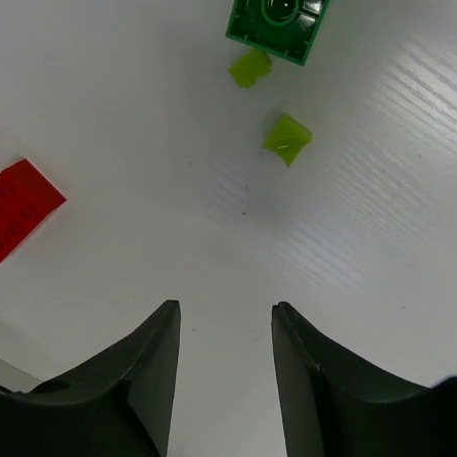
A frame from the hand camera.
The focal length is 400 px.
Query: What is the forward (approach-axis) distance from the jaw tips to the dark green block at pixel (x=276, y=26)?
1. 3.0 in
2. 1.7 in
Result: 1
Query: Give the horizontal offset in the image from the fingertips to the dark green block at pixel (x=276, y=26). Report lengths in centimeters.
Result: Right by 2.0 cm
